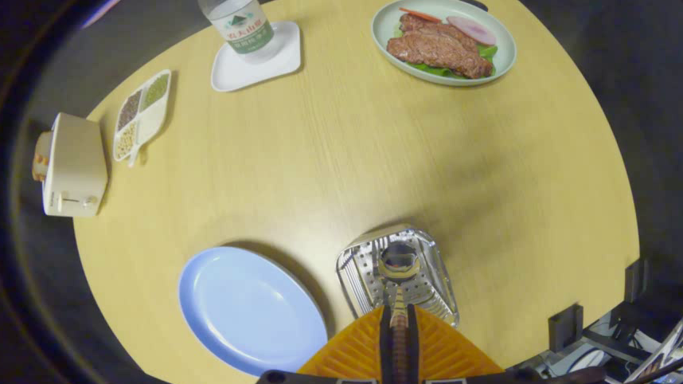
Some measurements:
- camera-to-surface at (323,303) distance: 0.277m
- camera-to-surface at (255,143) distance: 0.316m
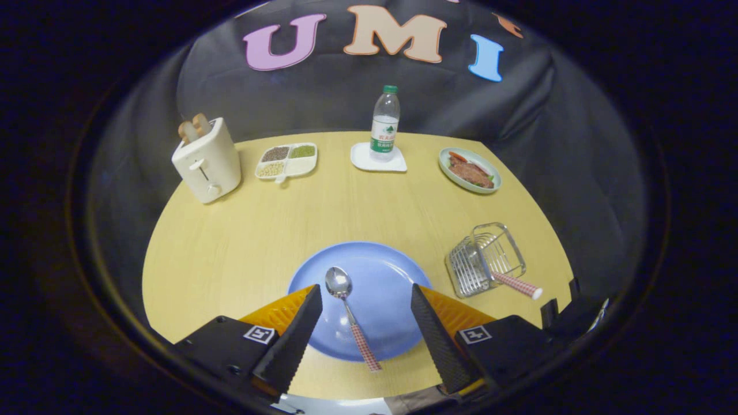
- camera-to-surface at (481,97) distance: 0.515m
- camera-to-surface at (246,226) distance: 0.311m
